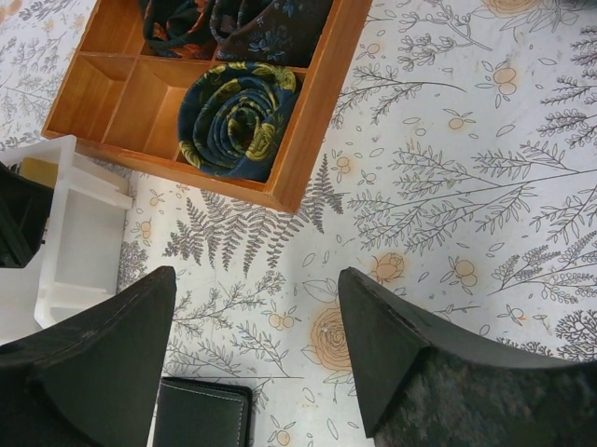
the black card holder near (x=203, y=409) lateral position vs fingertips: Left by 3.7 centimetres
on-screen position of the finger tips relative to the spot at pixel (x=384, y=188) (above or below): Below
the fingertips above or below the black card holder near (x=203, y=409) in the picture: Above
